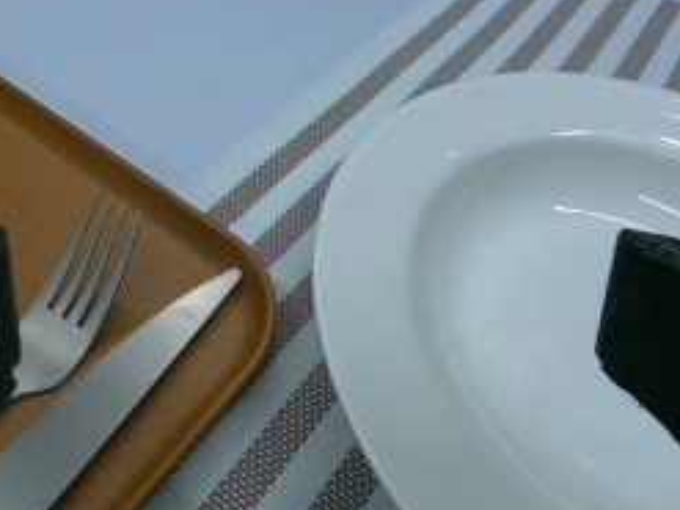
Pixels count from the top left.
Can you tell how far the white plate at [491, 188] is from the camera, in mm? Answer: It's about 214mm away.
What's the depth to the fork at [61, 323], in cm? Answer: About 18.2cm.
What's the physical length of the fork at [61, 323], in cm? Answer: Roughly 7.2cm at its longest.
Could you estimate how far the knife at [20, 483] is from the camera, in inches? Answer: Around 6.0in.
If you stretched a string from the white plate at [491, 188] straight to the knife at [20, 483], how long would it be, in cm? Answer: It comes to 17.5cm.
